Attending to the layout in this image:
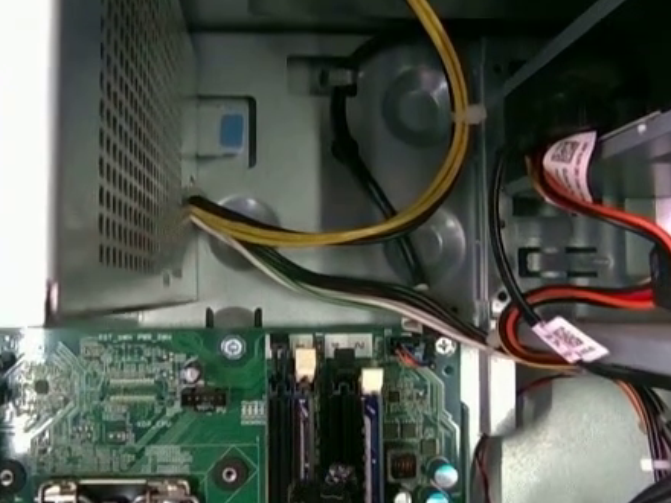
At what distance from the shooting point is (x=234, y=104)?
220mm

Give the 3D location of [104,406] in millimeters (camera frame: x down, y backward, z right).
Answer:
(53, -197, -78)

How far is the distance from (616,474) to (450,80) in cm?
16.7

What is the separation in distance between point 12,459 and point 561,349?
17.5cm

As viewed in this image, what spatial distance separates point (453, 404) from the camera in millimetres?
212

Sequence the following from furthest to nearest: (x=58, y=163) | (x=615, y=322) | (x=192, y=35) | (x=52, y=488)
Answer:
1. (x=192, y=35)
2. (x=52, y=488)
3. (x=615, y=322)
4. (x=58, y=163)

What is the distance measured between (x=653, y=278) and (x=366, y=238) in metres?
0.08

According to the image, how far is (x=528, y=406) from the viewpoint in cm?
23.1

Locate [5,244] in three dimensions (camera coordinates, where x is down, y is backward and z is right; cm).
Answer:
(-0.1, -6.3, -3.6)

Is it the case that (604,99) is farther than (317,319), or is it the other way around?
(317,319)

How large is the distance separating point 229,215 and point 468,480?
128 millimetres

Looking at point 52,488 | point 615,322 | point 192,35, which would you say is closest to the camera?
point 615,322

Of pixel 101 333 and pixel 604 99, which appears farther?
pixel 101 333

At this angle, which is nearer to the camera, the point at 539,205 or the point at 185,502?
the point at 185,502

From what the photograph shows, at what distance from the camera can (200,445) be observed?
20.0cm

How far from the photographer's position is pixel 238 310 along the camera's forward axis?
21.3 centimetres

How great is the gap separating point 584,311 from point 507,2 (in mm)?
101

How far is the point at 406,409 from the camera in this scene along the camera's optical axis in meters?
0.21

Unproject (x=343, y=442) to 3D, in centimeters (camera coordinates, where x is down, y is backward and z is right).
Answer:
(6.3, -19.6, 0.3)

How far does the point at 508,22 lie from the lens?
0.709 feet

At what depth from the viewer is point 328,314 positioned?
0.22 meters

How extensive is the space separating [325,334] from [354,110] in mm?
83

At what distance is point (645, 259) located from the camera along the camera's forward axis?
0.749 ft
